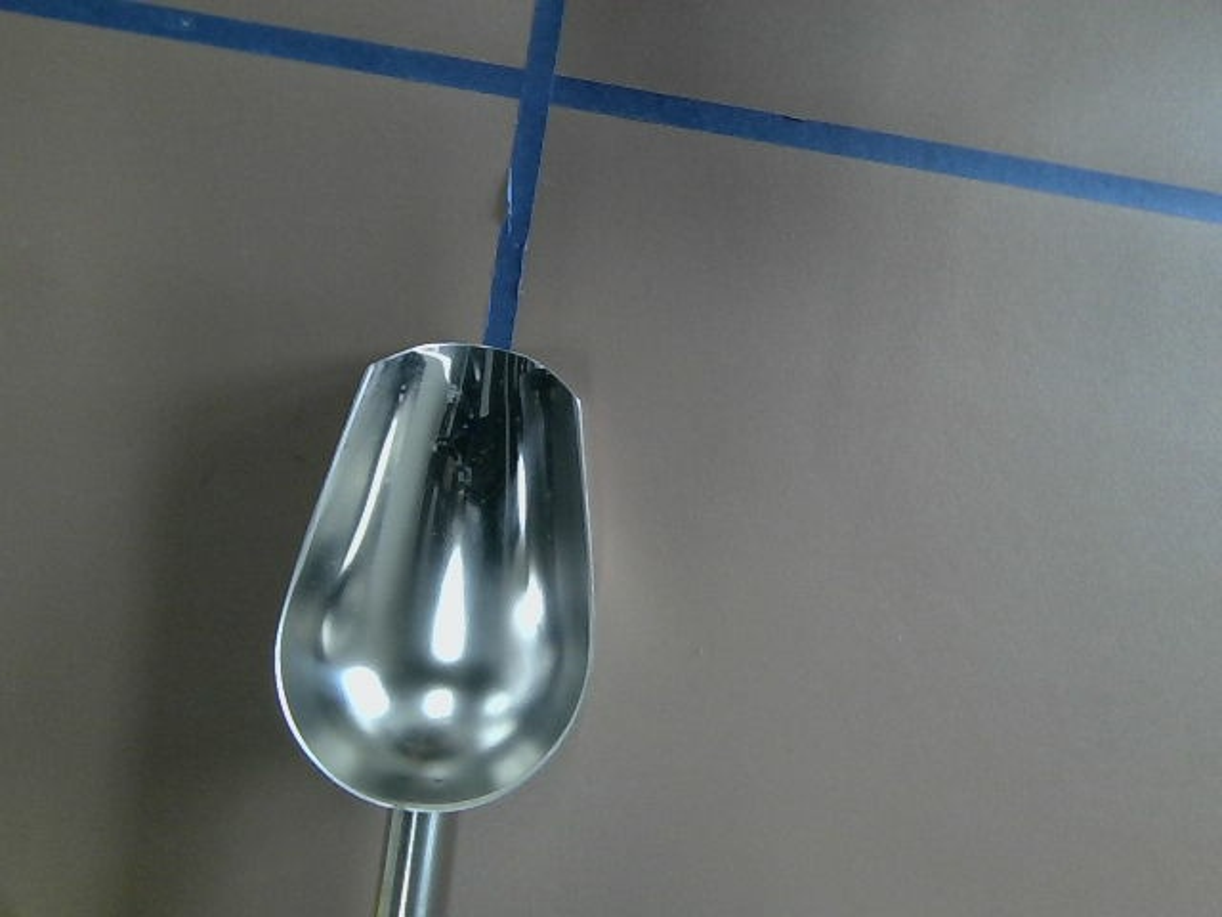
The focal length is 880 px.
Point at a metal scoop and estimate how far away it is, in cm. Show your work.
Pixel: (434, 639)
Edge pixels: (289, 594), (587, 669)
Span in the image = sqrt((587 - 289)^2 + (669 - 594)^2) = 307 px
Real span ≈ 9.8 cm
Depth = focal length * real span / span in the image = 880 * 9.8 / 307 = 28.1 cm
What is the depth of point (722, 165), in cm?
30.7
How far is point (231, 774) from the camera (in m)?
0.32
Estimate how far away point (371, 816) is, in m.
0.33
